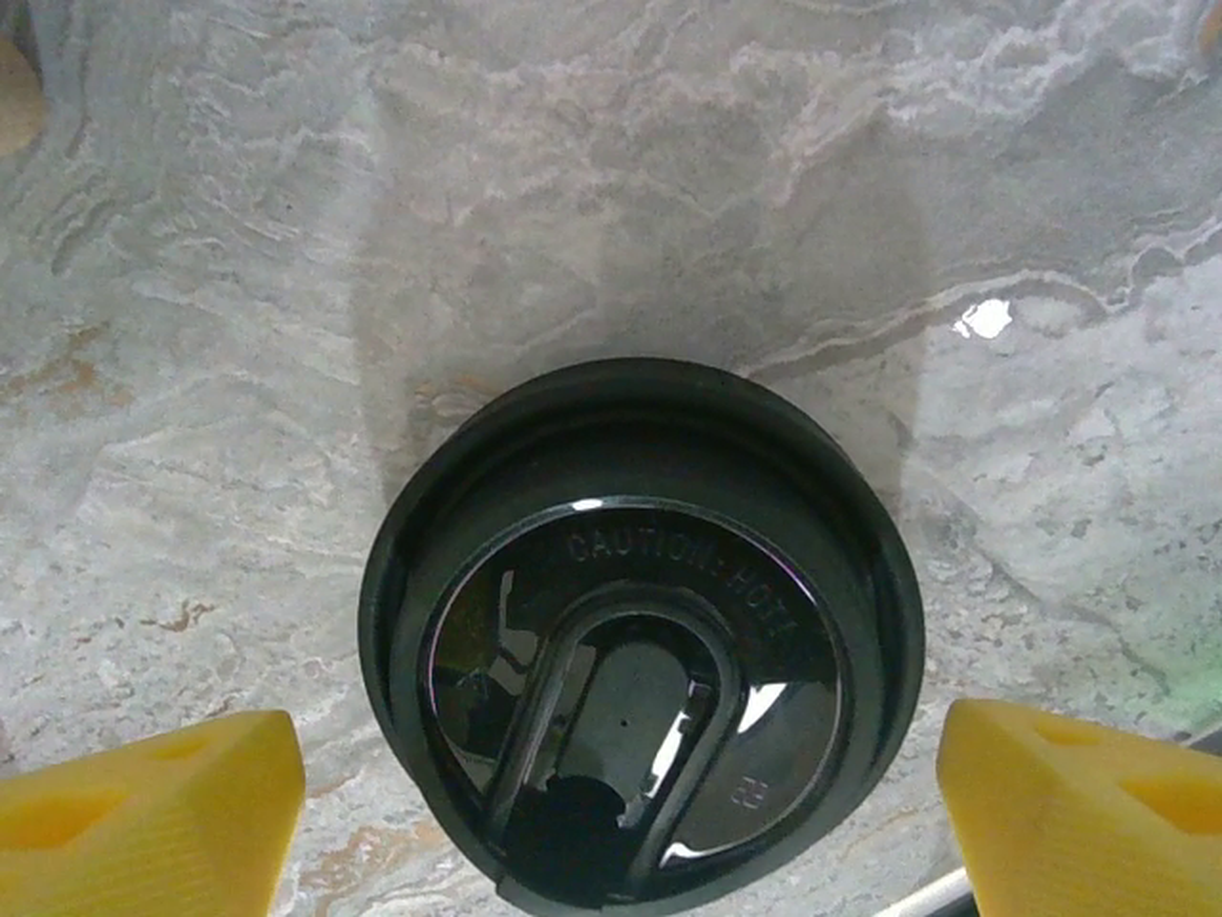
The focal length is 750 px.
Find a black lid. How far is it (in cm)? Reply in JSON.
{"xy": [642, 631], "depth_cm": 10.2}
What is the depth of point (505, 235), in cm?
11.7
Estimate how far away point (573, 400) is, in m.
0.11
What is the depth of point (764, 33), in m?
0.11
